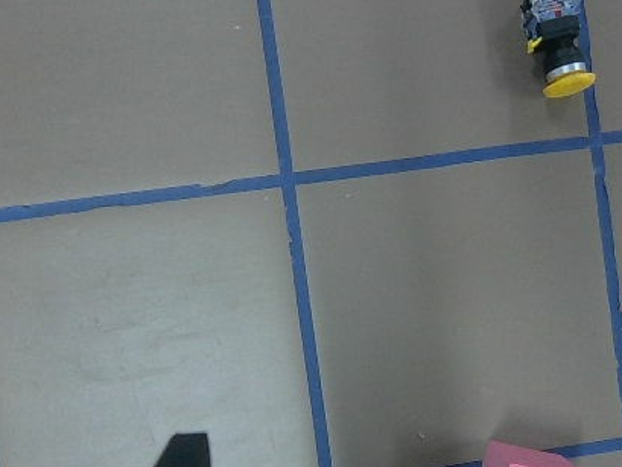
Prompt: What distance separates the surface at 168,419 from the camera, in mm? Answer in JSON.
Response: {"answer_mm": 526}

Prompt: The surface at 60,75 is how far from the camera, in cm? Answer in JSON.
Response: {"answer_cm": 53.5}

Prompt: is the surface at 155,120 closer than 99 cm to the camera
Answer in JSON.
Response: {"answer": true}

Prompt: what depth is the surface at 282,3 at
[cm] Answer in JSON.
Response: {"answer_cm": 53.8}

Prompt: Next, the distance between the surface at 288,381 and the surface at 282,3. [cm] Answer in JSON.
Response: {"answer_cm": 27.9}

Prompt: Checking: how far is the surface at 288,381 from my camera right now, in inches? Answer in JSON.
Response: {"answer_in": 20.8}

